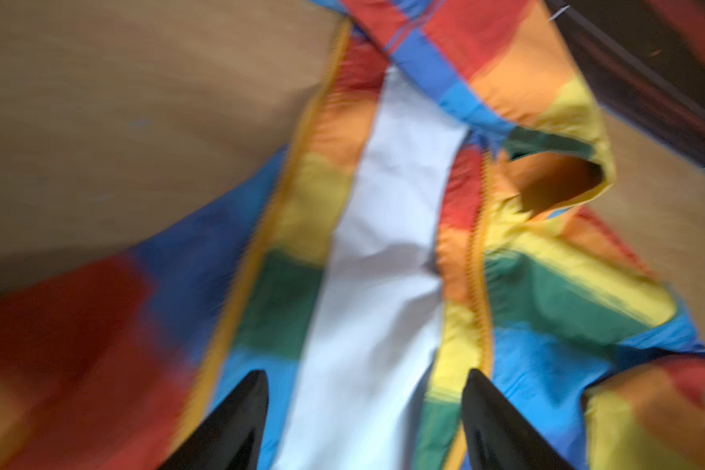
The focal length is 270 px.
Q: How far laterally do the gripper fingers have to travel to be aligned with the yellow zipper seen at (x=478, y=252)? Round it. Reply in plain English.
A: The off-center distance of the yellow zipper seen at (x=478, y=252) from the gripper centerline is 9 cm right.
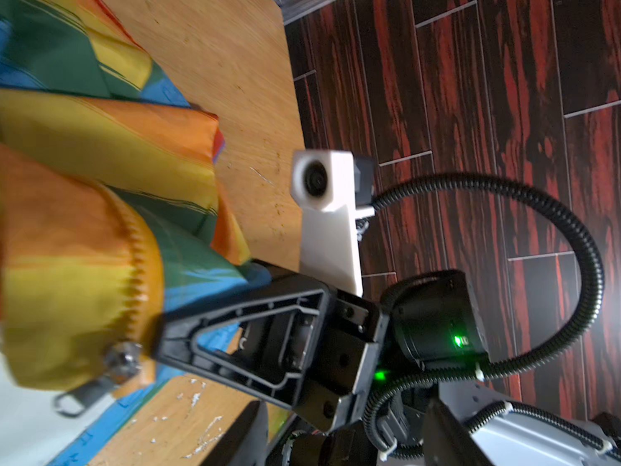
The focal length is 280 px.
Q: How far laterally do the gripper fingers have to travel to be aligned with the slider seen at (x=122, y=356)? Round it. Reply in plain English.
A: The off-center distance of the slider seen at (x=122, y=356) from the gripper centerline is 7 cm left.
